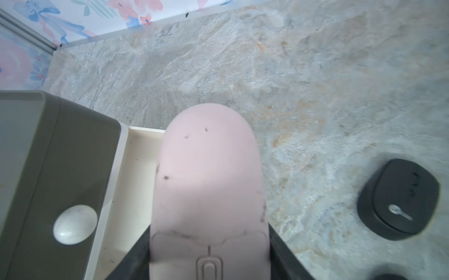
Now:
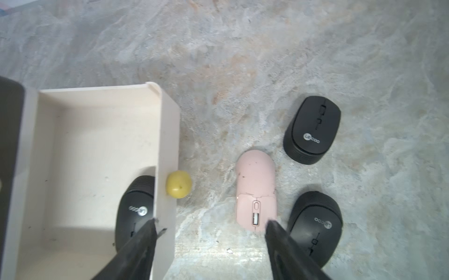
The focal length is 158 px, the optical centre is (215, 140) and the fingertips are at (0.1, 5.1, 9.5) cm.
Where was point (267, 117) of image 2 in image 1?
[336, 172]
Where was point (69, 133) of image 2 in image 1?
[138, 160]
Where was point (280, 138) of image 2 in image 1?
[351, 199]
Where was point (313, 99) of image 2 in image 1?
[400, 164]
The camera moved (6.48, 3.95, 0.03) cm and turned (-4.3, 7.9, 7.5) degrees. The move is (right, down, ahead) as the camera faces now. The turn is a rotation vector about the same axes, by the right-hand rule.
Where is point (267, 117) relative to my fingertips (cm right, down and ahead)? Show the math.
Same point in image 1: (336, 172)
Lens distortion: small
Corrected for the turn = (336, 172) rotated by (4.3, -7.9, -7.5) degrees = (306, 144)
Parallax in x = 306 - 267 = 39 px
Pixels from centre = 306 - 215 = 91 px
Depth = (focal length × move right - pixels from centre × move ahead) / parallax = (158 × 6.48 - 91 × 0.03) / 39 = (1023.84 - 2.73) / 39 = 1021.11 / 39 = 26.2 cm
Right of the camera ≈ 8.8 cm
Down from the camera ≈ -3.5 cm
Offset = (right, down, depth) - fingertips = (8.8, -3.5, 26.2) - (0.1, 5.1, 9.5) = (8.7, -8.6, 16.7) cm
Between the fingers? no
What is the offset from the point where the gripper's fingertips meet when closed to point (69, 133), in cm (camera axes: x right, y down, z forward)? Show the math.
Same point in image 1: (138, 160)
Lens distortion: small
Corrected for the turn = (138, 160) rotated by (4.3, -7.9, -7.5) degrees = (113, 161)
Parallax in x = 113 - 69 = 44 px
Pixels from centre = 113 - 215 = -102 px
Depth = (focal length × move right - pixels from centre × move ahead) / parallax = (158 × 6.48 - (-102) × 0.03) / 44 = (1023.84 - (-3.06)) / 44 = 1026.9 / 44 = 23.3 cm
Right of the camera = (x - centre x) × depth / focal length = (69 - 215) × 23.3 / 158 = -21.5 cm
Down from the camera = (y - centre y) × depth / focal length = (133 - 140) × 23.3 / 158 = -1.0 cm
Offset = (right, down, depth) - fingertips = (-21.5, -1.0, 23.3) - (0.1, 5.1, 9.5) = (-21.6, -6.1, 13.8) cm
Between the fingers? no
